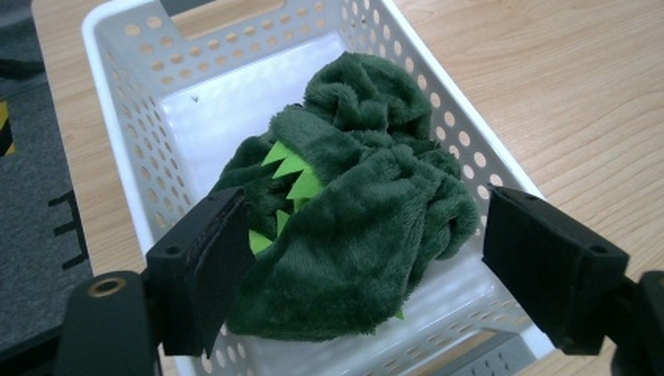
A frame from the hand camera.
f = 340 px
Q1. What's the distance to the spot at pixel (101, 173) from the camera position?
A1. ~24.3 cm.

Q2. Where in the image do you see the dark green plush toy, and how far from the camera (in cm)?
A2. (353, 212), 14.3 cm

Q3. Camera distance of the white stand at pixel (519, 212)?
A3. I can't spot any white stand.

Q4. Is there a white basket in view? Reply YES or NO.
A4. YES.

